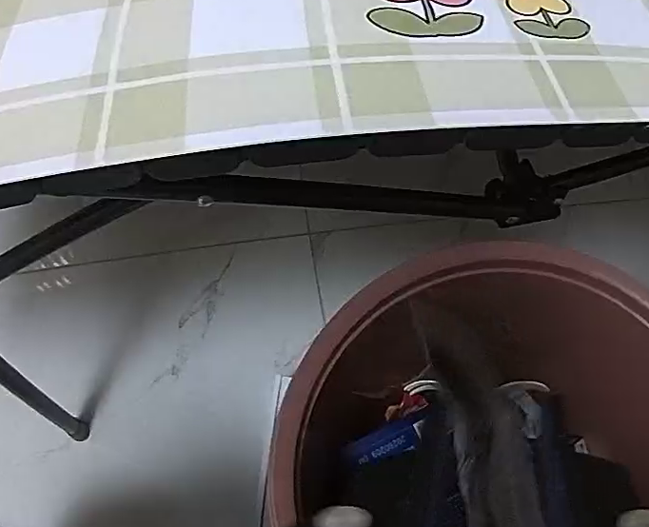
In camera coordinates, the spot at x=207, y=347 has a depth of 0.640 meters.
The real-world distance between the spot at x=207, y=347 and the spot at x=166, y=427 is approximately 0.100 meters.
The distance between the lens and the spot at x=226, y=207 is 0.723 meters.
